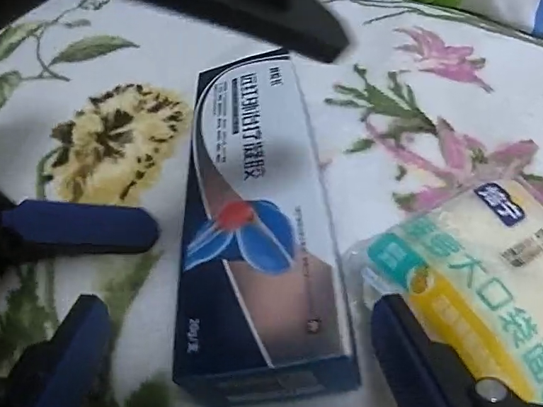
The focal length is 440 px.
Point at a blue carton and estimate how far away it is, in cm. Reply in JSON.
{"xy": [260, 309], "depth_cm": 10.0}
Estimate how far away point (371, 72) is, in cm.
21.1
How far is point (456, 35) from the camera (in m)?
0.239
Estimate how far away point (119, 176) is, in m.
0.180
